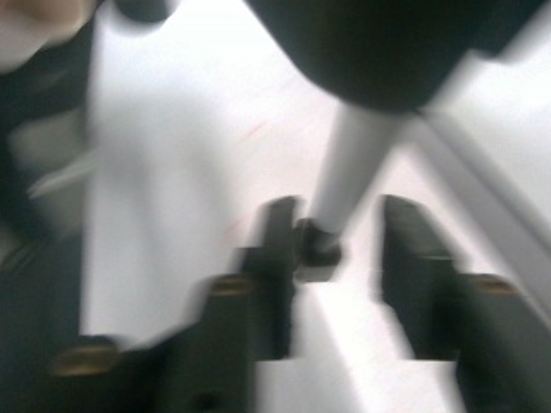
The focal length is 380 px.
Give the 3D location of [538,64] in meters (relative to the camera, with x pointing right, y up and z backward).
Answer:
(0.196, 0.106, -0.262)

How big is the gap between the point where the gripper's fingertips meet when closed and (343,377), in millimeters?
88

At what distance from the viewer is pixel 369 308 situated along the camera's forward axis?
0.586ft

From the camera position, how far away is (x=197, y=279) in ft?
0.684

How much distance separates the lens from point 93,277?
22.3 cm

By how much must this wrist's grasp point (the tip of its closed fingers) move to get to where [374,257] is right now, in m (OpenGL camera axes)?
(0.034, -0.020, -0.083)

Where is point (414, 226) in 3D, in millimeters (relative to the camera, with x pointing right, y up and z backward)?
(33, -5, -86)

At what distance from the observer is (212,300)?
2.70 inches

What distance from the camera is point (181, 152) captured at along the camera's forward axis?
27.4cm

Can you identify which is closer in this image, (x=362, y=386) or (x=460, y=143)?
(x=362, y=386)

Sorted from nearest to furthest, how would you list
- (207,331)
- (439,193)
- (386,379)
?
(207,331) → (386,379) → (439,193)

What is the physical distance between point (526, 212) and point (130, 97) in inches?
12.08

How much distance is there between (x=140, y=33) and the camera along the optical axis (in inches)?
15.49

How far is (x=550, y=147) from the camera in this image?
0.717ft

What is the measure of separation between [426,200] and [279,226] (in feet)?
0.476

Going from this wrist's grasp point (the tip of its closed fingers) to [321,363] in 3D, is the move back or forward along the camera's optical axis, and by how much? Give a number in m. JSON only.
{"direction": "forward", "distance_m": 0.058}

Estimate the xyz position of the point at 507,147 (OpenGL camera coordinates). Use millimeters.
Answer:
(147, 38, -225)

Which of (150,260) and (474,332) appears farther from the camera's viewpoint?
(150,260)

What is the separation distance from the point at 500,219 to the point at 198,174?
0.186 m

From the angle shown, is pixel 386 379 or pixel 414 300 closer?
pixel 414 300

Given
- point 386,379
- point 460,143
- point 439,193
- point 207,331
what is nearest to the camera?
point 207,331

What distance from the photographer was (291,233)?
3.48 inches

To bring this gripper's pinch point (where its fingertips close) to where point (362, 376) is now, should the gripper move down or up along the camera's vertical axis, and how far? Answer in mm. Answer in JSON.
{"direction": "down", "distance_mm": 68}

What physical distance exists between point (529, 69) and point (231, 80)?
23.1cm

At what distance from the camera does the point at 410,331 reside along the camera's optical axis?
7.9 cm

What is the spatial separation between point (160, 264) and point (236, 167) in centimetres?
7.9
